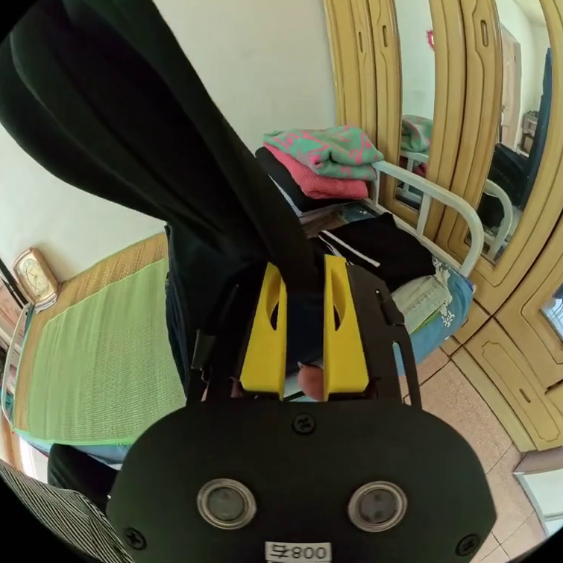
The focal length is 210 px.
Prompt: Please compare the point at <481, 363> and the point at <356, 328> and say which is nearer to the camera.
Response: The point at <356, 328>.

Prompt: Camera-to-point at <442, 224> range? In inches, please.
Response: 21.6 inches.

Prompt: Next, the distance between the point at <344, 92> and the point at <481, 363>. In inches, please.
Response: 51.0 inches.

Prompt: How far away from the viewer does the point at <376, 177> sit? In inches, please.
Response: 24.3 inches.

